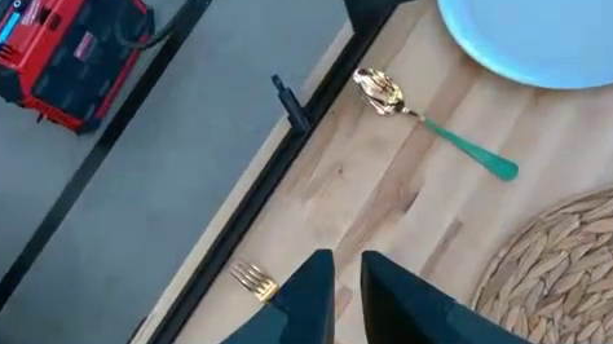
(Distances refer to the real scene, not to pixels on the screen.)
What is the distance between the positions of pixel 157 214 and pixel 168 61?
23.47 inches

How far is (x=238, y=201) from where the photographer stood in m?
0.480

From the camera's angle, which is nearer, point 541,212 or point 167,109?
point 541,212

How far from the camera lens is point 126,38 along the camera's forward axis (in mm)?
1582

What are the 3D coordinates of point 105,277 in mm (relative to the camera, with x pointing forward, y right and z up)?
(1469, -711, -374)

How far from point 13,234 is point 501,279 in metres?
1.804

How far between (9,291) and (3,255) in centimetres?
14.8

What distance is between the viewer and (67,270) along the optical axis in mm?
1513

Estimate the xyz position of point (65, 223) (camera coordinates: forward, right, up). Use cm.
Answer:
(157.1, -90.4, -19.3)

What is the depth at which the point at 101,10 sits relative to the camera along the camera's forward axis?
1.450m

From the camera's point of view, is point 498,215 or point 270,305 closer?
point 270,305

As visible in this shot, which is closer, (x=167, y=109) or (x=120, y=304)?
(x=120, y=304)

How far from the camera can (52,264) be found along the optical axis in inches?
60.57

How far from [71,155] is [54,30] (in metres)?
0.507

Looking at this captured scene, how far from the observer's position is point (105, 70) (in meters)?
1.549

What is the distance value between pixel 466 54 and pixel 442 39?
1.30 inches

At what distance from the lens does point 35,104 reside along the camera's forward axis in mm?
1377

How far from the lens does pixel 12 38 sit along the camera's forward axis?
1302mm

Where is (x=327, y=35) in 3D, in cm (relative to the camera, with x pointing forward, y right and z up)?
(150.2, 7.6, 47.7)

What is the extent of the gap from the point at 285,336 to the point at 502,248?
15.72 inches

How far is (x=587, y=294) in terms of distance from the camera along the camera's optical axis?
0.372 metres

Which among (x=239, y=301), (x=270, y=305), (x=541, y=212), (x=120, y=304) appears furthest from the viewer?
(x=120, y=304)

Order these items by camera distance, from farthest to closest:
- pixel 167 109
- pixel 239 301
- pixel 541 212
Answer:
pixel 167 109 → pixel 239 301 → pixel 541 212
